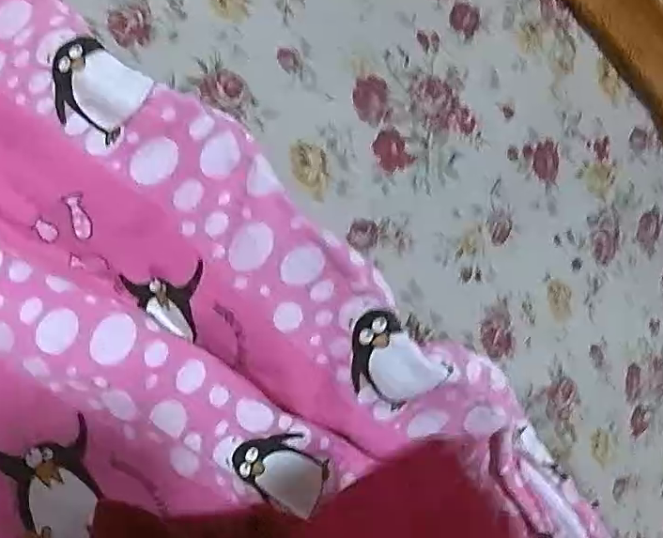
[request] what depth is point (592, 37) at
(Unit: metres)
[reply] 0.322
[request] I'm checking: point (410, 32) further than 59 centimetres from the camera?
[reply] No.
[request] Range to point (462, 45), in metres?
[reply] 0.314
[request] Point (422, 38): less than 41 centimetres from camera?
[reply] Yes.
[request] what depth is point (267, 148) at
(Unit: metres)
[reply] 0.289
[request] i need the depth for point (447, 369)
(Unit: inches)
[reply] 10.8
